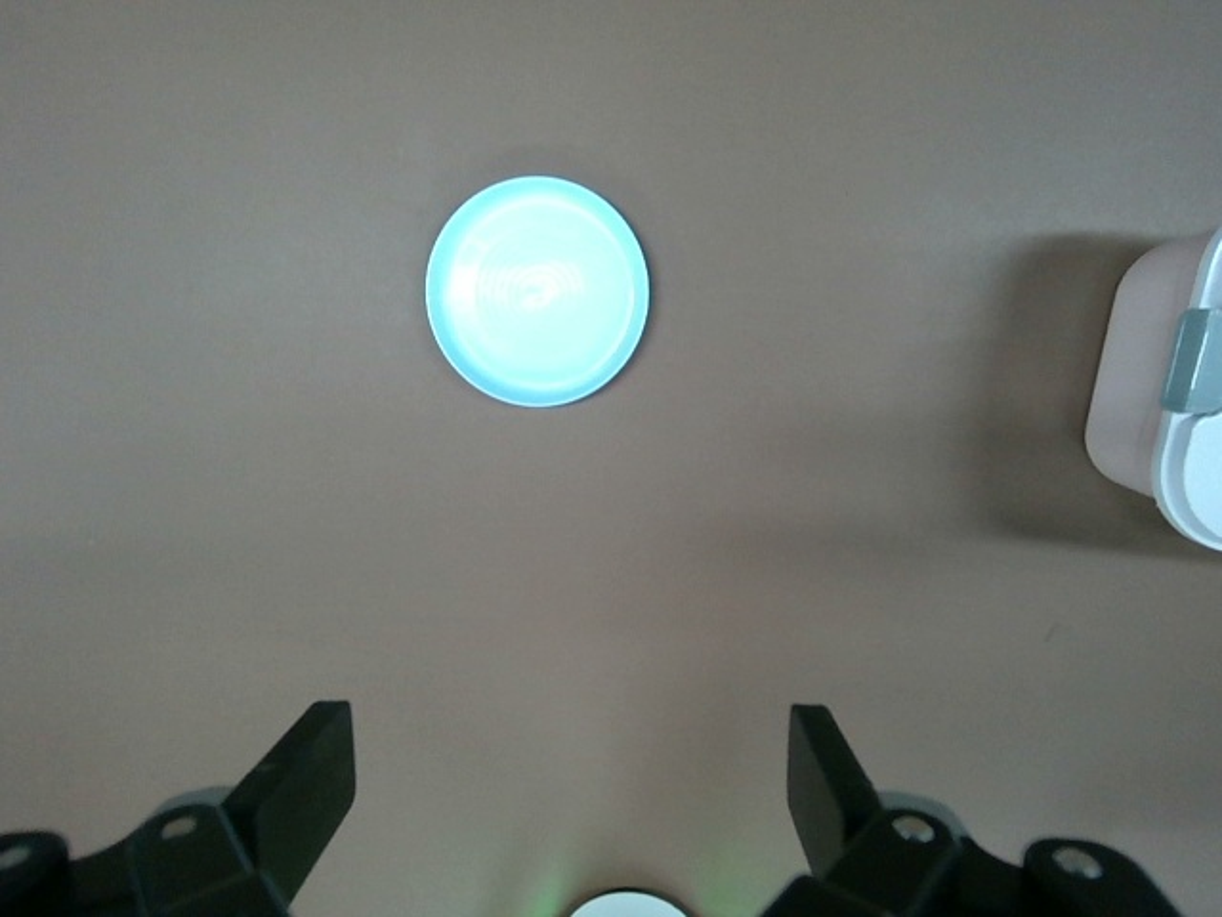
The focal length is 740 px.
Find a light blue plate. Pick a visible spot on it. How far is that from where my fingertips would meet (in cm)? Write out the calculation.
Where the fingertips would meet: pixel (570, 746), depth ~ 16.4 cm
Light blue plate: pixel (537, 291), depth ~ 61.6 cm
Forward = object depth - fingertip depth = 61.6 - 16.4 = 45.2 cm
Right of the fingertips ~ -5.6 cm
Down from the fingertips ~ -20.8 cm
Straight-line distance = sqrt(forward**2 + right**2 + down**2) = sqrt(45.2**2 + (-5.6)**2 + (-20.8)**2) = 50.1 cm
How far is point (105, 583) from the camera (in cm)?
69.3
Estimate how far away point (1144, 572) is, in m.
0.635
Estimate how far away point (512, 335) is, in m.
0.623
